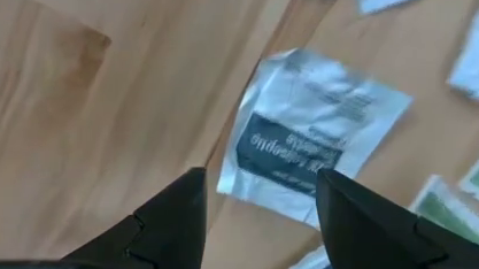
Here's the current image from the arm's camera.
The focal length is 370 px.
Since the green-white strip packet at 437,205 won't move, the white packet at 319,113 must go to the right in the image to meet it.
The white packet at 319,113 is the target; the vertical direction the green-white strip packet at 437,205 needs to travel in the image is up.
